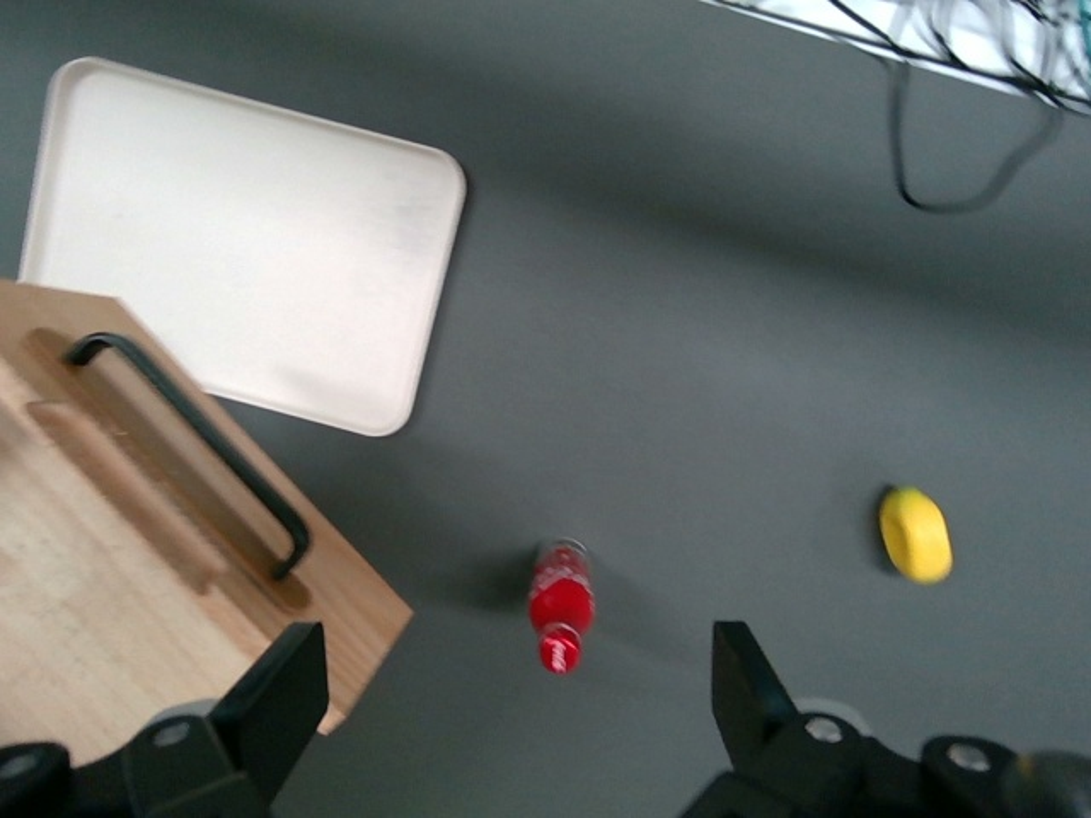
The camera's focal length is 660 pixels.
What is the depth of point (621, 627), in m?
0.644
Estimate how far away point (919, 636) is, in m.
0.641
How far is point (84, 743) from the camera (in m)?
0.440
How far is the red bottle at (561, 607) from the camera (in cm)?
51.2
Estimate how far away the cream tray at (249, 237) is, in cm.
61.2
